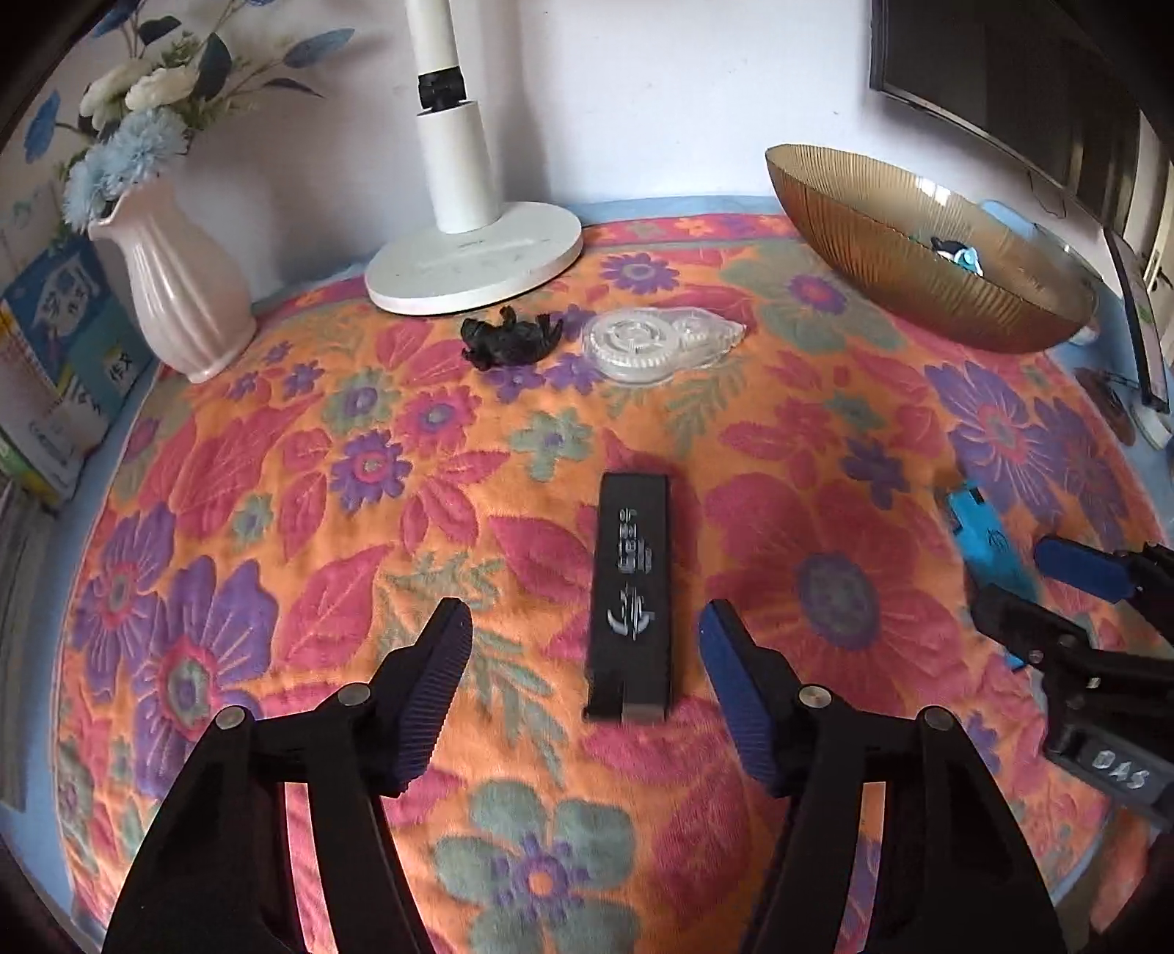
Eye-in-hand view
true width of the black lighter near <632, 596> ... 23 mm
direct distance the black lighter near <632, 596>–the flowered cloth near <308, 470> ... 157 mm
